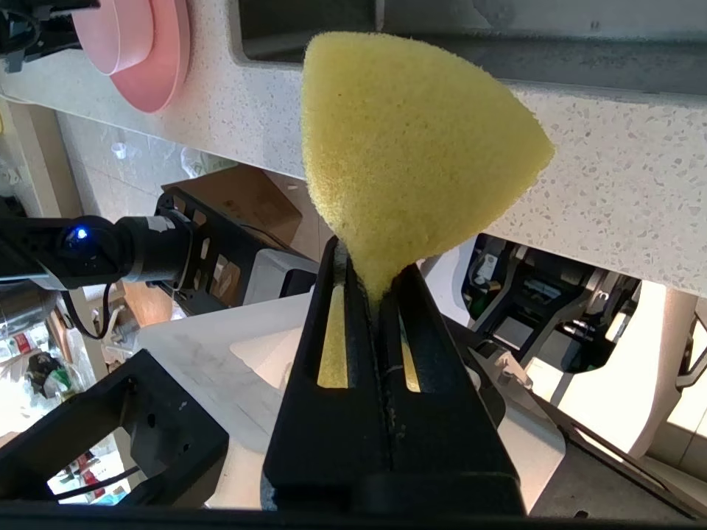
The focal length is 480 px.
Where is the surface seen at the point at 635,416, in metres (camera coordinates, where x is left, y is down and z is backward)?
(-0.562, 0.303, -0.986)

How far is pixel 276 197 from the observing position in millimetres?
1787

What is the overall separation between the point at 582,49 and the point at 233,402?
0.41 meters

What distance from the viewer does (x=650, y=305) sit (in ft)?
3.04

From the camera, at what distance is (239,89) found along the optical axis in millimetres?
467

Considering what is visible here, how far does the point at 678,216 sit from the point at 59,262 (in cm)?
53.2

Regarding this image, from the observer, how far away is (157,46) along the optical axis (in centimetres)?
52.5

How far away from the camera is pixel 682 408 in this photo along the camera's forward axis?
1.13 meters

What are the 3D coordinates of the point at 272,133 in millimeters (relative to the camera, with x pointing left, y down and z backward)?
(80, -128, -456)

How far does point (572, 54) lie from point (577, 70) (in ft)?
0.27

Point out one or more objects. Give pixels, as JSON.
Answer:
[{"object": "soft yellow foam sponge", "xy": [406, 146]}]

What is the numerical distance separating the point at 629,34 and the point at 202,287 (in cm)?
54.0

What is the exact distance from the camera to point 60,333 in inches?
56.15

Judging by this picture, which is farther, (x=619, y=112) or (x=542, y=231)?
(x=542, y=231)

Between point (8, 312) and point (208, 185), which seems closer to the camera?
point (8, 312)

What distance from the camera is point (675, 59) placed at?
36.7 cm

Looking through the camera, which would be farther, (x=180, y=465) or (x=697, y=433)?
(x=697, y=433)

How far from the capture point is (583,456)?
367 mm
